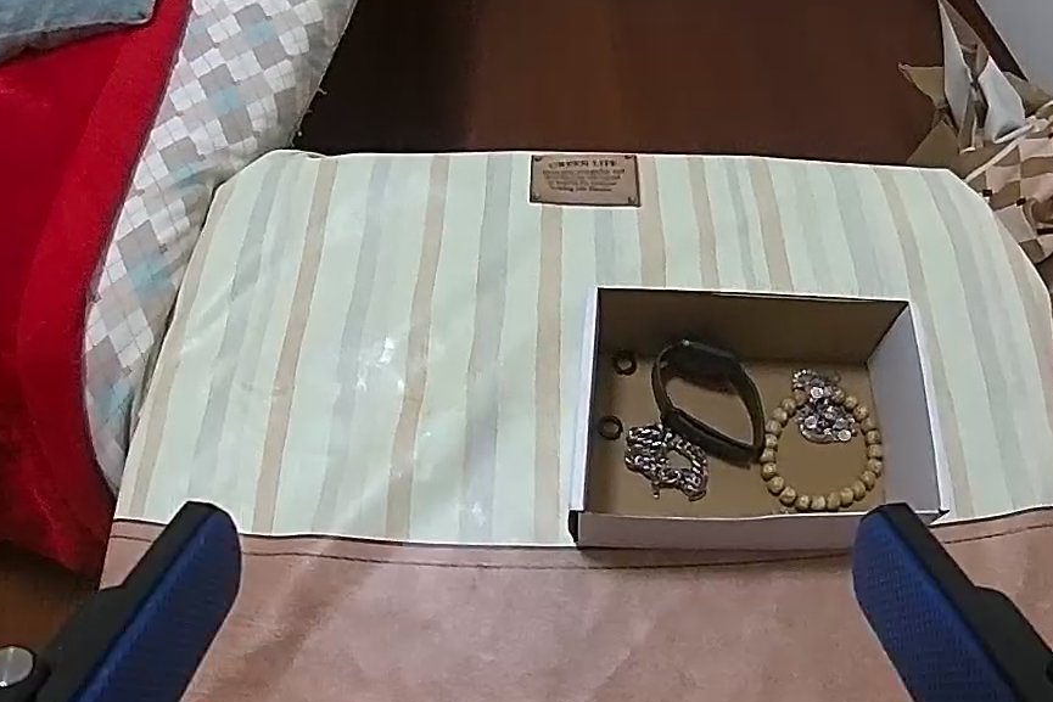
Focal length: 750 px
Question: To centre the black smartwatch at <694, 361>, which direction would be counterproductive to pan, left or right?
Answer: left

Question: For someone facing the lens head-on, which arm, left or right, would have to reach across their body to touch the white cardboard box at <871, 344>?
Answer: right

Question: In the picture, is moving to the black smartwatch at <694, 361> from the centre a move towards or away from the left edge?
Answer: away from

